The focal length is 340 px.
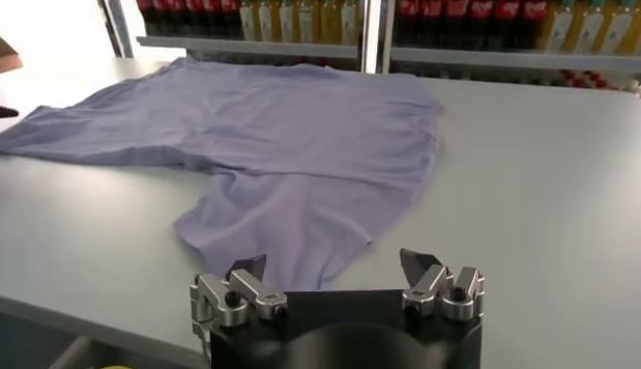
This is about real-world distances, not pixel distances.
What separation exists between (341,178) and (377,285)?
0.15 meters

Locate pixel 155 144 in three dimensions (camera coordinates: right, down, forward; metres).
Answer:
(-0.213, -0.052, 0.446)

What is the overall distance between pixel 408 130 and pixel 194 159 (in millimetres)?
282

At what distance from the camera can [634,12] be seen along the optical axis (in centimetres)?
91.4

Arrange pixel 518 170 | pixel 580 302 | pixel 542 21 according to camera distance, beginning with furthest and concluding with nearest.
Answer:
1. pixel 542 21
2. pixel 518 170
3. pixel 580 302

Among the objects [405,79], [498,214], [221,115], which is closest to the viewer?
[498,214]

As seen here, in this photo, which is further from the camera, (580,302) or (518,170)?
(518,170)

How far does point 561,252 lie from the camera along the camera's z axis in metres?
0.29

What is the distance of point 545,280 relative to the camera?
26.6 centimetres

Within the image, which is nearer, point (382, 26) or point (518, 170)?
point (518, 170)

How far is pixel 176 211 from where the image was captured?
343mm

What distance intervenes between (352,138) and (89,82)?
564 millimetres

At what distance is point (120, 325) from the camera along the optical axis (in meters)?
0.24

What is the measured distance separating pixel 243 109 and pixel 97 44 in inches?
88.59

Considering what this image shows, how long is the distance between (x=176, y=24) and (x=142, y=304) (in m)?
1.33

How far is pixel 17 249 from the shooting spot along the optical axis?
30.6cm

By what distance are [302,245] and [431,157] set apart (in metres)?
0.20

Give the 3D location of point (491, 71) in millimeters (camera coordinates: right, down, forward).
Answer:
(634, -420, 1258)

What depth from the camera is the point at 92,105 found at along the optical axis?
582 millimetres

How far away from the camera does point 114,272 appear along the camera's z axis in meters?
0.28

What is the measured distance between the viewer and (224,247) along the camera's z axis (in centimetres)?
29.0

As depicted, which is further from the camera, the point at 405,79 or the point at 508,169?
the point at 405,79

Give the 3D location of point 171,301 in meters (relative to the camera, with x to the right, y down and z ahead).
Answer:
(-0.112, 0.087, 0.258)
